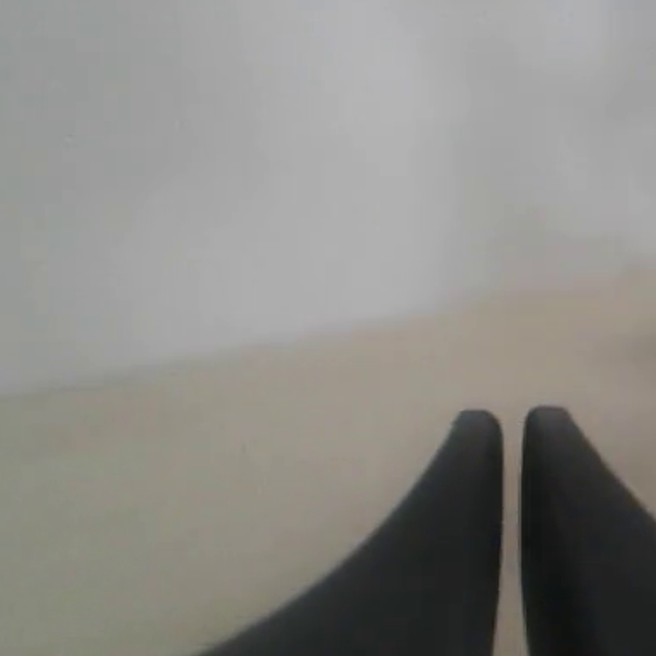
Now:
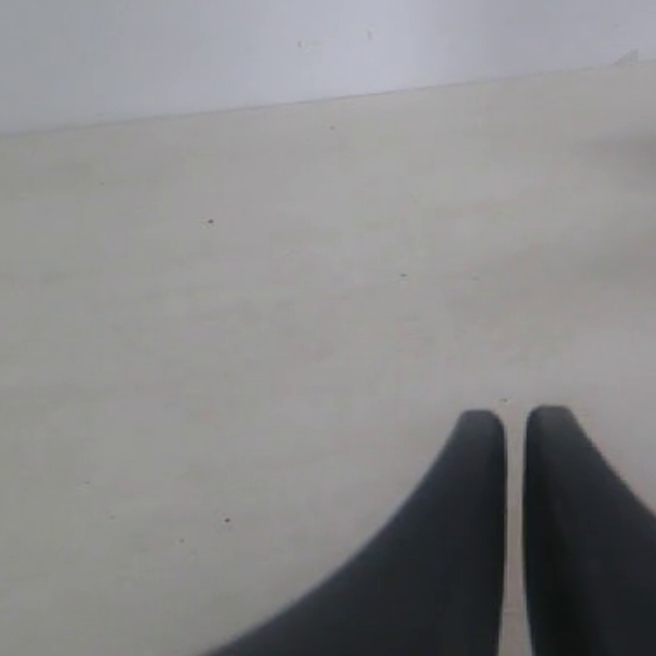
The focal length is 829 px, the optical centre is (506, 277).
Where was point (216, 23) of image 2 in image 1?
[253, 276]
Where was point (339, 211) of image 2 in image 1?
[372, 443]
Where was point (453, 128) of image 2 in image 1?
[475, 349]
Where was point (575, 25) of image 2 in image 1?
[580, 242]
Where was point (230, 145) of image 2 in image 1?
[267, 387]
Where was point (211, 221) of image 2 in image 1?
[251, 466]
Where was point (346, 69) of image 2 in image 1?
[372, 303]
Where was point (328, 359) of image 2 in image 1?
hidden
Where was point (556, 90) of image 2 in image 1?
[569, 303]
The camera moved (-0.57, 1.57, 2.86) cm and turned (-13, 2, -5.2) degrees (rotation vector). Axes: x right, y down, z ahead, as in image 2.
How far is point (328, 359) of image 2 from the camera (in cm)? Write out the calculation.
In image 1: hidden, so can't triangulate
Depth by eye ≈ 40.2 cm
